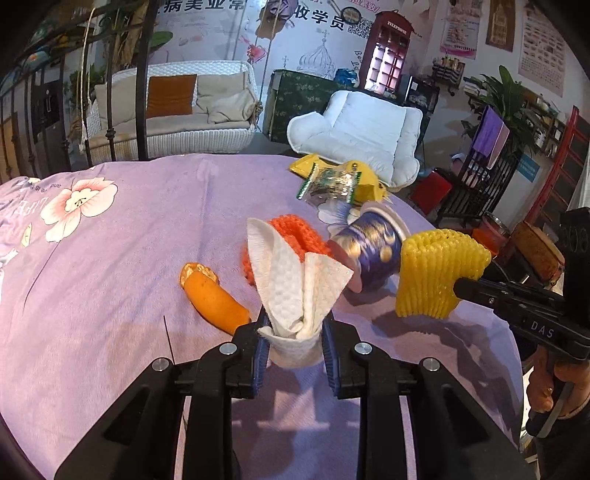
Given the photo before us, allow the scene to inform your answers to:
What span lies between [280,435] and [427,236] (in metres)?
0.177

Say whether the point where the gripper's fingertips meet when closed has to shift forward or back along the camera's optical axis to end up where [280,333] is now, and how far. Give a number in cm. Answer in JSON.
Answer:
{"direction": "back", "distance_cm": 3.8}

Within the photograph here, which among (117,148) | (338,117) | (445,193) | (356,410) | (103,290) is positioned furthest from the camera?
(338,117)

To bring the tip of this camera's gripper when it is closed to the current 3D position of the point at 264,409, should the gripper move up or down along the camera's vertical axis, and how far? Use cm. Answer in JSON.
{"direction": "down", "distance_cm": 7.7}

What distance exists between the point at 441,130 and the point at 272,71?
2.079 meters

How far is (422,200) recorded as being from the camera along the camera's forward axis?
1.590m

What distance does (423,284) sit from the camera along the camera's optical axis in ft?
0.514

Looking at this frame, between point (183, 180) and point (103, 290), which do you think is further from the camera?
point (183, 180)

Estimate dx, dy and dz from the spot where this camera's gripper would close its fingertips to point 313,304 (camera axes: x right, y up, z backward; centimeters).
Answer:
(0.8, 1.0, 3.1)

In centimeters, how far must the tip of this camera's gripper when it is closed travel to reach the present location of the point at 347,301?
10.4

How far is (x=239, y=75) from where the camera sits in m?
1.197

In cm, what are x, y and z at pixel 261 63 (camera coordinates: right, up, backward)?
(-35.6, 187.6, -171.8)

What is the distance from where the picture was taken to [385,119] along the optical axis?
1.500 metres

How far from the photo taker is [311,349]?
9.7 centimetres

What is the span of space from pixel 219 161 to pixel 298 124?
37.87 inches

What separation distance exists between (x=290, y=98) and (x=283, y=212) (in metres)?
1.960

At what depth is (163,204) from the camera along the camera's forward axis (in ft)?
0.826

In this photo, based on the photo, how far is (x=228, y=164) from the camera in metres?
0.329

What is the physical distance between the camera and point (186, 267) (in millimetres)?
191

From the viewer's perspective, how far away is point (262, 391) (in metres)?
0.139

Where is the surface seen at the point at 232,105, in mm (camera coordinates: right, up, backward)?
(-380, 857, -1123)

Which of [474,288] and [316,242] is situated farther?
[316,242]

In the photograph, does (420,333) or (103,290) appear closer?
(103,290)

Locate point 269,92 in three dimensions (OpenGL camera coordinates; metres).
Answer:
(-0.274, 1.587, -1.898)

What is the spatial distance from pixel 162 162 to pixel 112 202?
11.6 centimetres

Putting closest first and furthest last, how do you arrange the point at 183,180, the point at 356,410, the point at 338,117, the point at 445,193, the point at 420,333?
1. the point at 356,410
2. the point at 420,333
3. the point at 183,180
4. the point at 445,193
5. the point at 338,117

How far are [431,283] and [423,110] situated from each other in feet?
10.007
